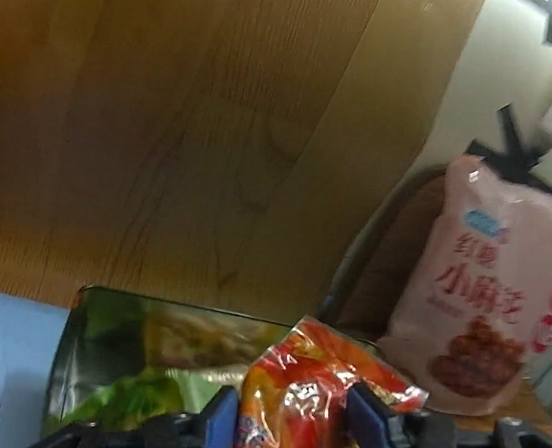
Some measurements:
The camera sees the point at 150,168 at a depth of 0.306 m.
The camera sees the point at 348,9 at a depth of 0.271 m.
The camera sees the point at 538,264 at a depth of 0.341 m.
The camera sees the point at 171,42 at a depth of 0.262 m.
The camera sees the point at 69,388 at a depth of 0.154 m.
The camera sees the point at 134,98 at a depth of 0.276 m.
